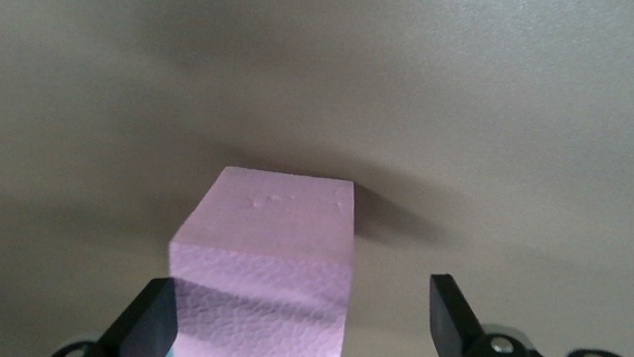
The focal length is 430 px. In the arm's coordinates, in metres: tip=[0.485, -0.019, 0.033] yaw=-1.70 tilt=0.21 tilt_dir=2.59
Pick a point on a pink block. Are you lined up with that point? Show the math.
Pink block: pixel (261, 255)
Where the gripper would land: (304, 281)
Gap right in the picture: about -0.009 m
Gap up in the picture: about 0.028 m
Picture right, in the arm's axes = (cos(yaw), sin(yaw)) = (cos(-1.70), sin(-1.70)) = (-0.129, -0.992)
Picture up, in the arm's axes = (-sin(yaw), cos(yaw)) = (0.992, -0.129)
Move = gap right * picture right + gap up * picture up = -0.009 * (-0.129, -0.992) + 0.028 * (0.992, -0.129) = (0.029, 0.005) m
Target = tip + move = (0.485, -0.019) + (0.029, 0.005) = (0.514, -0.014) m
Length of the move = sqrt(0.029^2 + 0.005^2) = 0.029 m
Lined up (within 0.02 m)? 0.029 >= 0.02, so no
